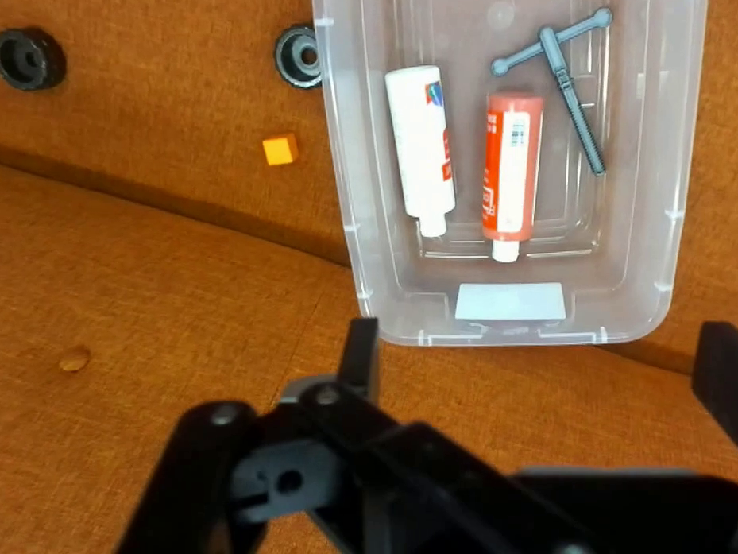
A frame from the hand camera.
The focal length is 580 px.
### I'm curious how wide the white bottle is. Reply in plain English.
The real-world width of the white bottle is close to 0.051 meters.

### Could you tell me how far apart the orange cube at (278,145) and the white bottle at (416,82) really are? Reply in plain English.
The vector from the orange cube at (278,145) to the white bottle at (416,82) has a length of 0.164 meters.

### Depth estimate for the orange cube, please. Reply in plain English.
The orange cube is at a depth of 0.606 meters.

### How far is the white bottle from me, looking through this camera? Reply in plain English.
Along the camera's viewing axis, the white bottle is 0.546 meters out.

